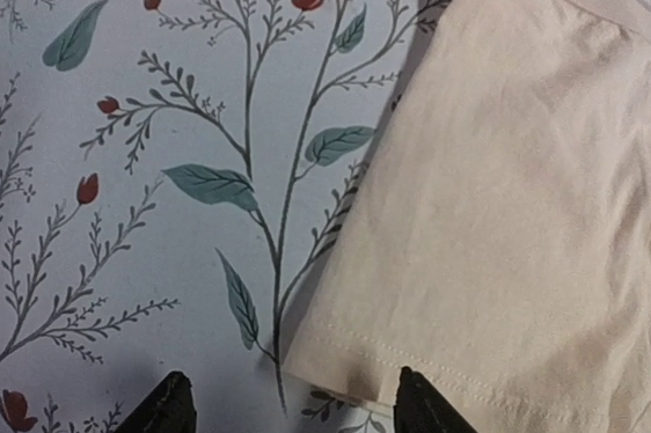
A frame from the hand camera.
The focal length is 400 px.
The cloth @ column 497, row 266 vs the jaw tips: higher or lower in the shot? higher
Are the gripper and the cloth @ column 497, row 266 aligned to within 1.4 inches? no
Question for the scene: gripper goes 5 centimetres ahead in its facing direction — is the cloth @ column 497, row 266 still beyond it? no
